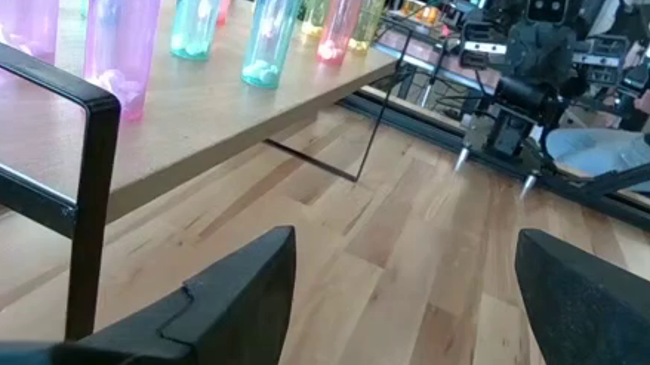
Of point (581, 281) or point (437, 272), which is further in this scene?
point (437, 272)

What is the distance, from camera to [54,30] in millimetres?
203

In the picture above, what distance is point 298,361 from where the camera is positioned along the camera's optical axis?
0.299m

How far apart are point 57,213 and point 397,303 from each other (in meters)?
0.275

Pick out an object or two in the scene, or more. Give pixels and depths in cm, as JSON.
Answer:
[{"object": "bottles", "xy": [125, 18], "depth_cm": 17.3}]

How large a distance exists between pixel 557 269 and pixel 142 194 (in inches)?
5.07

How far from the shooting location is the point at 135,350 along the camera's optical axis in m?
0.059

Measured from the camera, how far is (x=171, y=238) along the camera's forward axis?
36.8 cm

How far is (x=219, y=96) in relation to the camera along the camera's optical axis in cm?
23.8

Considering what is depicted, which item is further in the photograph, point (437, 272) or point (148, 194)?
point (437, 272)

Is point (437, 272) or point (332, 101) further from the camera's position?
point (437, 272)

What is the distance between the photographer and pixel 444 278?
41.8 cm

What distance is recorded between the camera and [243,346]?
7.5cm

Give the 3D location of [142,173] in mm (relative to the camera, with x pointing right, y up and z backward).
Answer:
(-58, 3, -161)

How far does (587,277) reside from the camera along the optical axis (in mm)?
76

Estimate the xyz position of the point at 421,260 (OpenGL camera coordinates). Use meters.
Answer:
(0.088, -0.072, -0.435)

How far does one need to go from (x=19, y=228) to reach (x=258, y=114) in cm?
20.7

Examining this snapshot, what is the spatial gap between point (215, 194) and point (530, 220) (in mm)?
384
